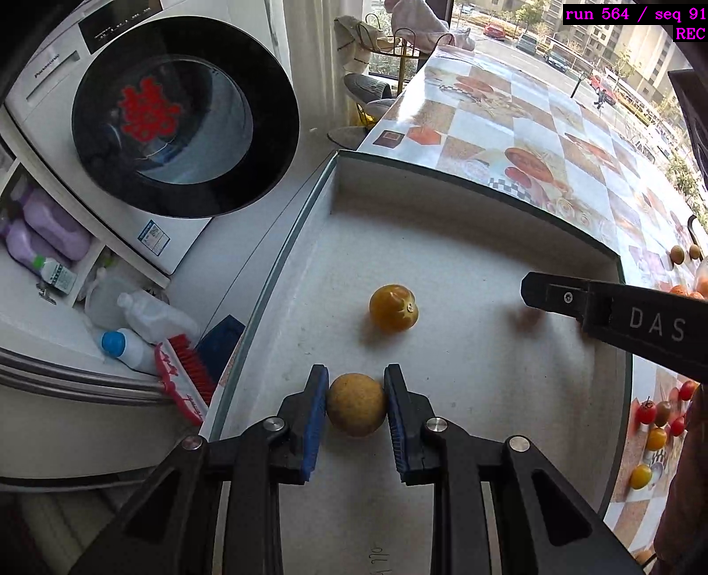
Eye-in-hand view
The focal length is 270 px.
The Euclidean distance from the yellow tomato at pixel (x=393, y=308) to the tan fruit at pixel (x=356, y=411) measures 0.048 meters.
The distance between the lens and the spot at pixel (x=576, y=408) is 0.121 meters.
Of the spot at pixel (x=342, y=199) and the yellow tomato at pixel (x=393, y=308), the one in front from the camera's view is the yellow tomato at pixel (x=393, y=308).
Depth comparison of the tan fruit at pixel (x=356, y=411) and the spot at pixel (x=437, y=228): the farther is the spot at pixel (x=437, y=228).
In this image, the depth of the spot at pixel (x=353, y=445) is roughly 0.118 meters.
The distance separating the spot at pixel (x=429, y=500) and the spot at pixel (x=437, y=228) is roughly 0.156 meters.
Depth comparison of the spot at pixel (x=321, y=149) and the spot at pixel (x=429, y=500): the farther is the spot at pixel (x=321, y=149).
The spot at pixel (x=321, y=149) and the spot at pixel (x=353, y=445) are 1.075 meters apart.
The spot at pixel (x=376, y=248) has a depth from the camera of 0.157 meters.
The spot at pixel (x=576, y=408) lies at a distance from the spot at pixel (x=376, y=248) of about 0.165 meters.
